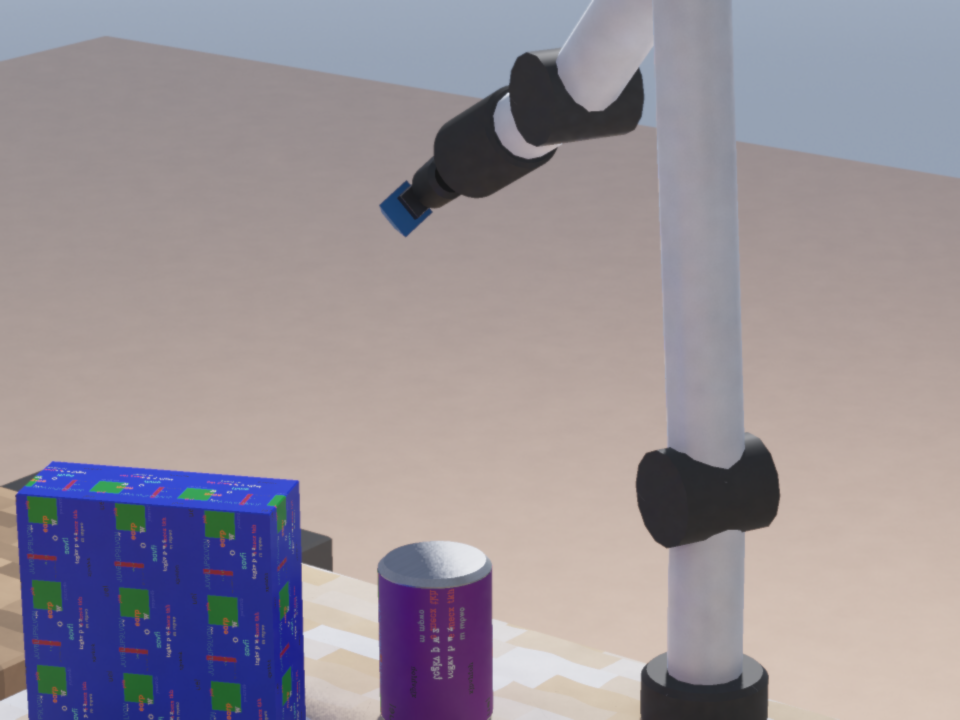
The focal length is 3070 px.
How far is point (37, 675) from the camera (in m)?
1.862
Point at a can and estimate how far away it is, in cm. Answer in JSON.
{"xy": [435, 632], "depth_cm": 194.9}
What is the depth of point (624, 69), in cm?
198.2
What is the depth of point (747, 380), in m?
5.282
